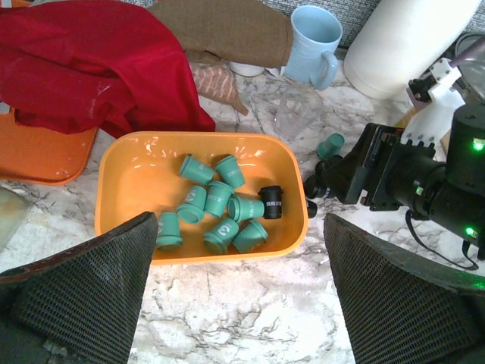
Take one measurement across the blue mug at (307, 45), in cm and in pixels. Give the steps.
Real span ≈ 6.9 cm
Endpoints: (293, 44), (335, 49)
Span in the image = √((335 − 293)² + (49 − 44)²) = 42 px
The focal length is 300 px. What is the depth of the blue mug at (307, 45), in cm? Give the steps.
Distance = focal length × real span ÷ span in the image = 300 × 6.9 ÷ 42 = 49.3 cm
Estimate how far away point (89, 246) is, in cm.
9.5
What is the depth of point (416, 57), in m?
0.474
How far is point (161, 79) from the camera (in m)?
0.402
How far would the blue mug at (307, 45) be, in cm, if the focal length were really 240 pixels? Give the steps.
Distance = focal length × real span ÷ span in the image = 240 × 6.9 ÷ 42 = 39.4 cm
